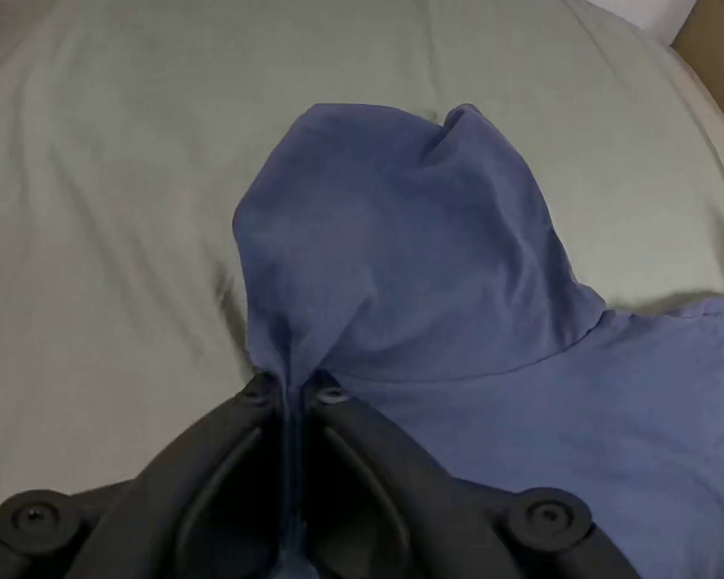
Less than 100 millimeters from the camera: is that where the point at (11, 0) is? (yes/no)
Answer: No
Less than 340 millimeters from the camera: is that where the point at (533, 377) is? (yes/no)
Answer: Yes
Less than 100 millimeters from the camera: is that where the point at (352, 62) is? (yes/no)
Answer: No
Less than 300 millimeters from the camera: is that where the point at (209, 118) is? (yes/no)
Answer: Yes
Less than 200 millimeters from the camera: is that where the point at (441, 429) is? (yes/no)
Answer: Yes
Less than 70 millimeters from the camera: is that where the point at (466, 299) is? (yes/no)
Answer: No
